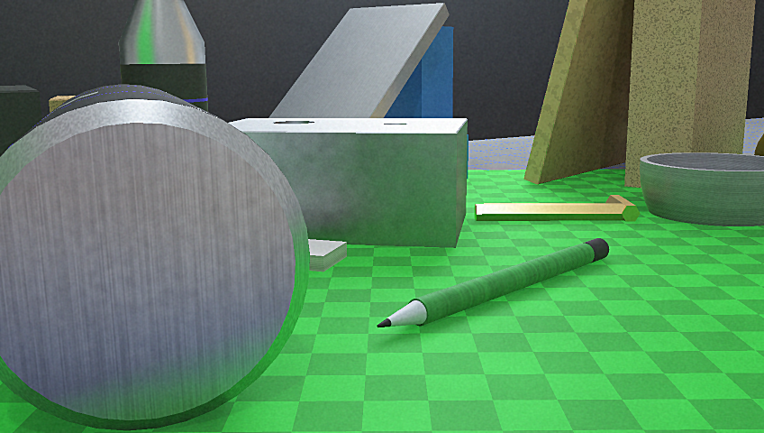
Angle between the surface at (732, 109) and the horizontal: 90 degrees
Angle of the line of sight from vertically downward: 79 degrees
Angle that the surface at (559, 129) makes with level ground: 76 degrees
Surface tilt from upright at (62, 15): 0 degrees
